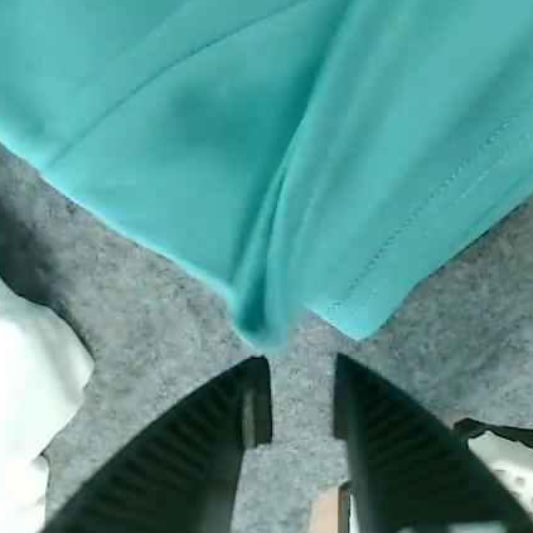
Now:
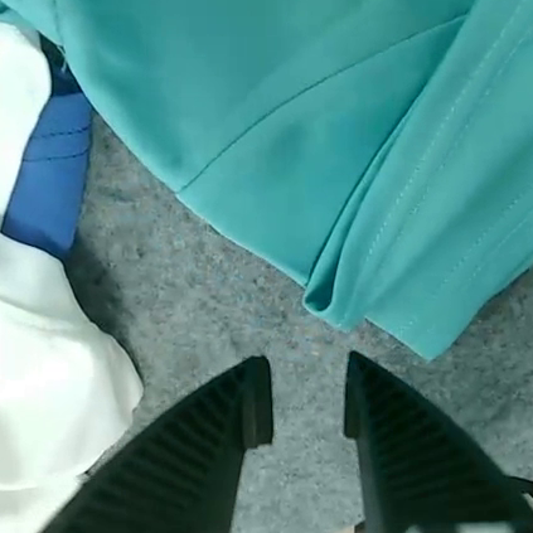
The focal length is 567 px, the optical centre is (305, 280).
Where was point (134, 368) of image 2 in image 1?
[79, 342]
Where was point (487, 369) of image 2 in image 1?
[474, 317]
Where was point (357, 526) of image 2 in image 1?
[340, 486]
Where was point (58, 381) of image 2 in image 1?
out of view
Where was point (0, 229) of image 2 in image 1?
out of view
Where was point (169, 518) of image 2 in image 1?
on the gripper
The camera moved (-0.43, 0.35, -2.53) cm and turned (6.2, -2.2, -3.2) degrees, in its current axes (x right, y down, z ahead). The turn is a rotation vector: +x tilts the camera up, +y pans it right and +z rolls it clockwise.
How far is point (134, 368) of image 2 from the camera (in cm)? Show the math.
In image 1: (79, 342)
Lens distortion: small
Without the rotation = (79, 342) rotated by (-6.2, 2.2, 3.2) degrees = (96, 391)
Shift in x = 96 − 134 = -38 px
Pixels from centre = 96 − 305 = -209 px
Depth = (focal length × move right − pixels from centre × move ahead) ÷ shift = (567 × (-0.43) − (-209) × (-2.53)) ÷ (-38) = (-243.81 − 528.77) ÷ (-38) = -772.58 ÷ (-38) = 20.3 cm
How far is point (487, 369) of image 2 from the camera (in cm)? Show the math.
In image 1: (474, 317)
Lens distortion: small
Without the rotation = (474, 317) rotated by (-6.2, 2.2, 3.2) degrees = (496, 390)
Shift in y = 390 − 369 = 21 px
Pixels from centre = 390 − 280 = 110 px
Depth = (focal length × move down − pixels from centre × move ahead) ÷ shift = (567 × 0.35 − 110 × (-2.53)) ÷ 21 = (198.45 − (-278.3)) ÷ 21 = 476.75 ÷ 21 = 22.7 cm
